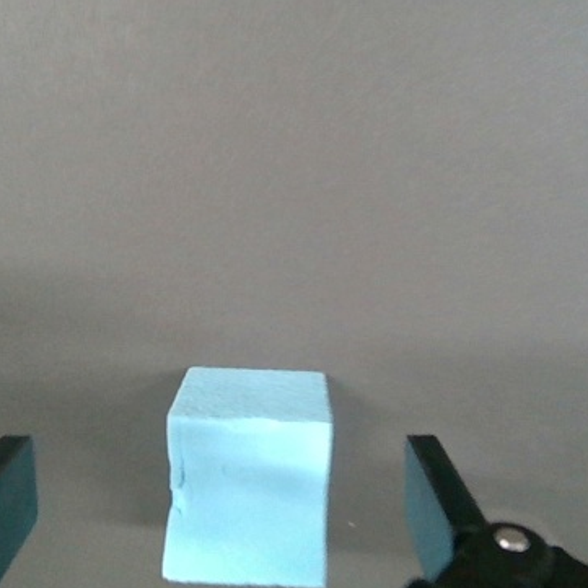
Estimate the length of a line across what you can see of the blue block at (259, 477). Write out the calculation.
True span ≈ 5.4 cm
Edges: (171, 474), (327, 480)
Span in pixels = √((327 - 171)² + (480 - 474)²) = 156 px
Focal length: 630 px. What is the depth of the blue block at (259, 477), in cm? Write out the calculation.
Distance from the camera = focal length × true span / span in pixels = 630 × 5.4 / 156 = 21.8 cm
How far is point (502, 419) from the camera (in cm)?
27.7
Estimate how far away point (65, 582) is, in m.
0.288
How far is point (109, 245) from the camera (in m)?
0.272
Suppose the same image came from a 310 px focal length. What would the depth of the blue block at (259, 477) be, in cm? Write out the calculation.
Distance from the camera = focal length × true span / span in pixels = 310 × 5.4 / 156 = 10.7 cm
